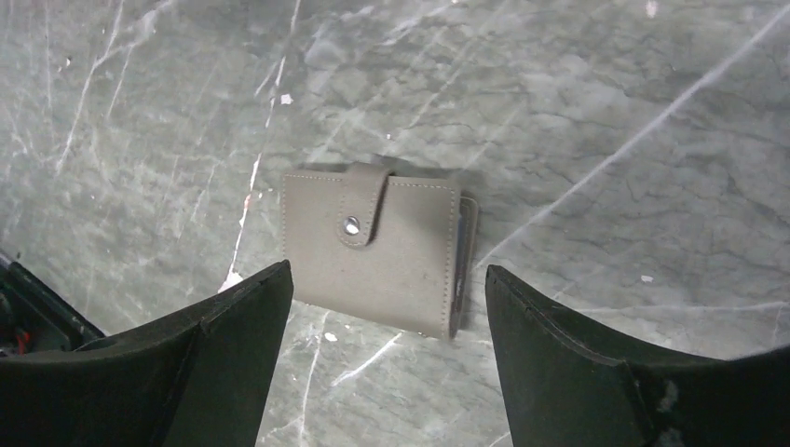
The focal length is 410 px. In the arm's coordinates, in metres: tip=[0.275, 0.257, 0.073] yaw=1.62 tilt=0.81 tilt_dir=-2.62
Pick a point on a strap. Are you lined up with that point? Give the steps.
Strap: at (366, 176)
Where the gripper would land if it went straight down: (435, 245)
Gap right in the image ≈ -0.035 m
Gap up in the image ≈ 0.032 m
Image right, in the arm's axes = (cos(yaw), sin(yaw)) = (cos(1.62), sin(1.62)) = (-0.049, 0.999)
Image up, in the arm's axes = (-sin(yaw), cos(yaw)) = (-0.999, -0.049)
Move = gap right · image right + gap up · image up = -0.035 · (-0.049, 0.999) + 0.032 · (-0.999, -0.049) = (-0.030, -0.037) m
New position = tip + move = (0.275, 0.257) + (-0.030, -0.037) = (0.245, 0.220) m
Length of the move = √((-0.030)² + (-0.037)²) = 0.048 m
Lined up (within 0.02 m)? 0.048 ≥ 0.02, so no
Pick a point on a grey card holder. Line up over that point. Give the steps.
Grey card holder: at (379, 227)
Where the gripper would land if it went straight down: (435, 245)
Gap right in the image ≈ -0.029 m
Gap up in the image ≈ 0.006 m
Image right, in the arm's axes = (cos(yaw), sin(yaw)) = (cos(1.62), sin(1.62)) = (-0.049, 0.999)
Image up, in the arm's axes = (-sin(yaw), cos(yaw)) = (-0.999, -0.049)
Move = gap right · image right + gap up · image up = -0.029 · (-0.049, 0.999) + 0.006 · (-0.999, -0.049) = (-0.005, -0.029) m
New position = tip + move = (0.275, 0.257) + (-0.005, -0.029) = (0.270, 0.228) m
Length of the move = √((-0.005)² + (-0.029)²) = 0.029 m
Lined up to begin with (within 0.02 m)? 0.029 ≥ 0.02, so no
